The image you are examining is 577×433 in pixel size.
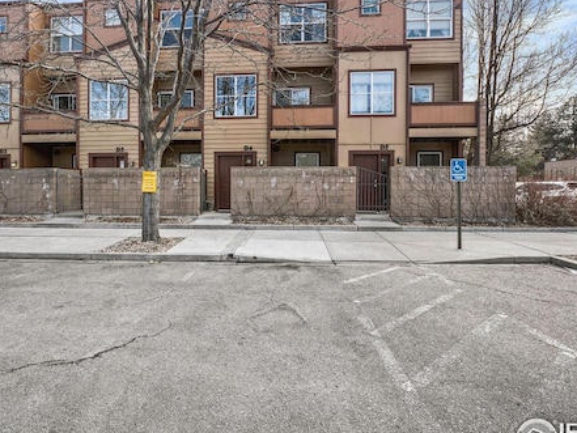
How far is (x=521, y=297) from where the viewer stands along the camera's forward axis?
17.6 feet

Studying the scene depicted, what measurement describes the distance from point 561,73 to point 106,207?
21.0 meters

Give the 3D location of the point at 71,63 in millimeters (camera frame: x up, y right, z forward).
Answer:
(7833, -11149, 17092)

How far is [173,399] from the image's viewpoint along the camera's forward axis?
8.30 ft

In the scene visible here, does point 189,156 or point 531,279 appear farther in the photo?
point 189,156

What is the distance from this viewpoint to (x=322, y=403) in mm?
2593

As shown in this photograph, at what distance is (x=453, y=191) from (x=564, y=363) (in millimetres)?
10457

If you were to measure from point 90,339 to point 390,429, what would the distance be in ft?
9.42

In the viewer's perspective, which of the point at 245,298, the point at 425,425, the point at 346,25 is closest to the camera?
the point at 425,425

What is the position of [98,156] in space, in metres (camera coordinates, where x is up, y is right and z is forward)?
(3.01, -9.52, 16.96)

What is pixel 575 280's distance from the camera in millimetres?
6413

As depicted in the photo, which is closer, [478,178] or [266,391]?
[266,391]

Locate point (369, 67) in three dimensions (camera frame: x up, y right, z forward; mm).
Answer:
(6759, 3569, 16323)

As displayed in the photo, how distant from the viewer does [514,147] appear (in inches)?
1318

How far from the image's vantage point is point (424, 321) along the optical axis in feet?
14.1

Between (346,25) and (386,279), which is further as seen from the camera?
(346,25)

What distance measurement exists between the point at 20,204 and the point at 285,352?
14608 mm

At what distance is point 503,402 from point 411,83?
1823 centimetres

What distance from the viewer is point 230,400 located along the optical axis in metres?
2.55

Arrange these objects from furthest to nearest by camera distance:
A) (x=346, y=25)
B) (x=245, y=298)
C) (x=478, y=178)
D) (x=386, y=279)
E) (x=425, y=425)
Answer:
(x=346, y=25)
(x=478, y=178)
(x=386, y=279)
(x=245, y=298)
(x=425, y=425)

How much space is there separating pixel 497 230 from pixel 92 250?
11.8 meters

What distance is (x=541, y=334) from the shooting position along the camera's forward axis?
4024 mm

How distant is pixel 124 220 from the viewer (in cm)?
1293
